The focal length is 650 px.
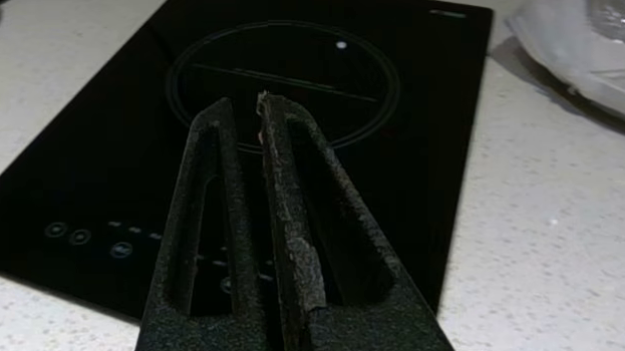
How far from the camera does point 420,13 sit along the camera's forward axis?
62.3 centimetres

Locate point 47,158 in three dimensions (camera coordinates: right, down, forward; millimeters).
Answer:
(-198, -11, 457)

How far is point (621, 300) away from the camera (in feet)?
1.325

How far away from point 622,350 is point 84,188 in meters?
0.337

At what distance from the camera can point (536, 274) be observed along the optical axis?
0.414m

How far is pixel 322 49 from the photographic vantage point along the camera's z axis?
57.2 cm

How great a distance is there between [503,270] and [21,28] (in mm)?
481

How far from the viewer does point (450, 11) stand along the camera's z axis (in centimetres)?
62.7

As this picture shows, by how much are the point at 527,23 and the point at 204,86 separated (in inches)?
10.31

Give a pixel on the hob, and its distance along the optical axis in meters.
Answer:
(335, 83), 0.538 meters

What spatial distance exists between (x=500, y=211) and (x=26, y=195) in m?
0.320

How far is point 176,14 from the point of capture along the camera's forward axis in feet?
2.011

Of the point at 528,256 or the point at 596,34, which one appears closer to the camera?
the point at 528,256

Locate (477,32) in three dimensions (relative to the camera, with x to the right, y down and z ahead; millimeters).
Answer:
(143, -128, 602)

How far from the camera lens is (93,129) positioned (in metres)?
0.482

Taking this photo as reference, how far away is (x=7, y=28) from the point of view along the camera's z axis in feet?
1.953

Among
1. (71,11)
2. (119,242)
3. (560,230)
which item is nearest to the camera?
(119,242)

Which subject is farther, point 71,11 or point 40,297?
point 71,11
